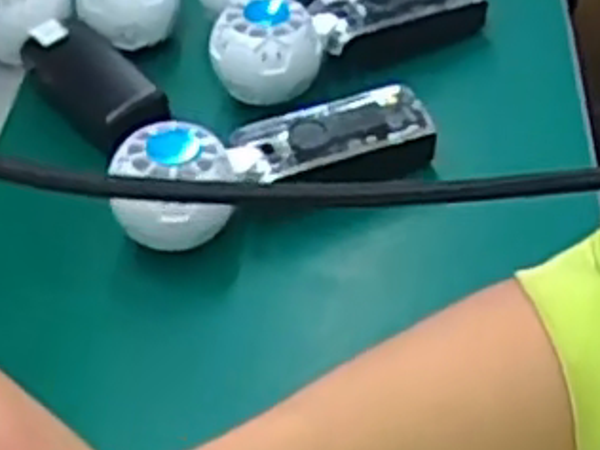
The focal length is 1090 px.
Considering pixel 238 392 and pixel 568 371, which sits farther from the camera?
pixel 238 392

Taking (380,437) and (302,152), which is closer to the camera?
(380,437)

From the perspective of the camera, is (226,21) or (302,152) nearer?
(302,152)

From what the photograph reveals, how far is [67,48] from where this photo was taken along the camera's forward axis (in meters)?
0.68

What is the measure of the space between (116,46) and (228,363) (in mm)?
237

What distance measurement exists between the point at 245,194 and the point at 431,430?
139 millimetres

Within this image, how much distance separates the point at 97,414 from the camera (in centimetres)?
57.1

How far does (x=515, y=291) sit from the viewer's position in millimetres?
392

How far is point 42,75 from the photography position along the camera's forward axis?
26.13 inches

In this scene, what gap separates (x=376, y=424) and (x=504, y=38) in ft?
1.37

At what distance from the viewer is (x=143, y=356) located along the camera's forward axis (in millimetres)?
566

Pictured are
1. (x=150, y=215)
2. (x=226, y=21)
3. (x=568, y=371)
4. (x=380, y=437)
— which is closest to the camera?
(x=380, y=437)

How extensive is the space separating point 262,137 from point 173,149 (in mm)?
58

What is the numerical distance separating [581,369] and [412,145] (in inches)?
9.19

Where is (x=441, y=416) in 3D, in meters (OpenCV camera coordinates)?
(0.045, 0.060, 0.345)

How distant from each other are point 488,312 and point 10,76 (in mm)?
437

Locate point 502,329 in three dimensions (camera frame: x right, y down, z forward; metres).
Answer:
(0.071, 0.036, 0.381)

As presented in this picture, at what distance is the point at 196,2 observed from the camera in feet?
2.27

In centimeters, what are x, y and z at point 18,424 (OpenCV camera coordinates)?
(-5.6, 4.0, 22.0)

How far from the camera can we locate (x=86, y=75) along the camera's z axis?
659 mm

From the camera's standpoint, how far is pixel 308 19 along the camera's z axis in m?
0.64

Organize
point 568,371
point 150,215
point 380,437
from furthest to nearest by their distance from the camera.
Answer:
point 150,215 → point 568,371 → point 380,437

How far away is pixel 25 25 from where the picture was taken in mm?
680
